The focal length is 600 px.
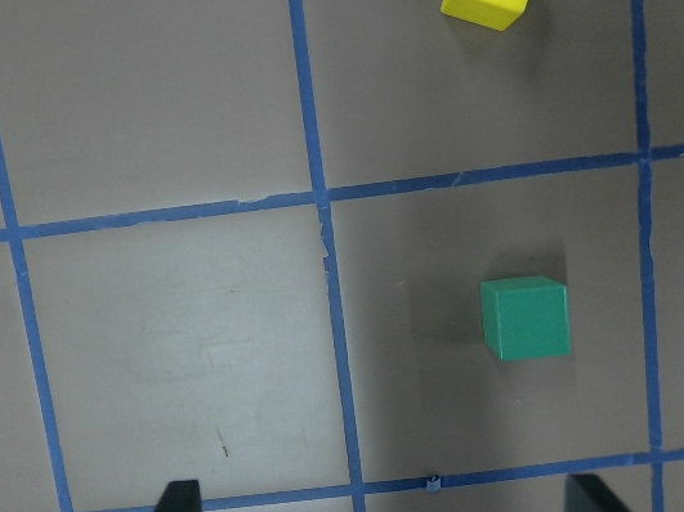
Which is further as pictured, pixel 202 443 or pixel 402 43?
pixel 202 443

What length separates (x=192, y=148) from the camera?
1.478 feet

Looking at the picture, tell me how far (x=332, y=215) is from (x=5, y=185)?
0.25 m

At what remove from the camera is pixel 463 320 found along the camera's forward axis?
0.47 metres

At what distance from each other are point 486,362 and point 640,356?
121mm

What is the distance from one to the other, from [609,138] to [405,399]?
0.25 meters

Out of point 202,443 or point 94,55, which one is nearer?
point 94,55

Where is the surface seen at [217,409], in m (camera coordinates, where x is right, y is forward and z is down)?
(-0.101, 0.475, 0.124)

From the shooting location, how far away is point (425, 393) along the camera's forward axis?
18.57 inches

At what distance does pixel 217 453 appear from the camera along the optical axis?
0.48 m

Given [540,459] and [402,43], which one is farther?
[540,459]

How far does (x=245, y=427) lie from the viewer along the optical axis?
476 mm

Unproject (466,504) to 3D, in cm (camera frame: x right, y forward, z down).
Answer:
(10.2, 48.3, 20.4)

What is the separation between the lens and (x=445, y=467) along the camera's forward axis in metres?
0.48

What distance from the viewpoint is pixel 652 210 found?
45.4 cm

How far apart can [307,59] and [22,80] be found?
21.3 cm

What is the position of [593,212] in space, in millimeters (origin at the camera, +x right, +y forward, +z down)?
(190, 454, -33)

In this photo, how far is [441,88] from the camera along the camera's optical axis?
0.44 metres

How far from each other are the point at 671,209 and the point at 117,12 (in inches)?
17.22

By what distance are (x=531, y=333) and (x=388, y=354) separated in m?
0.11

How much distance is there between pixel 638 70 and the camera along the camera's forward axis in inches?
17.38
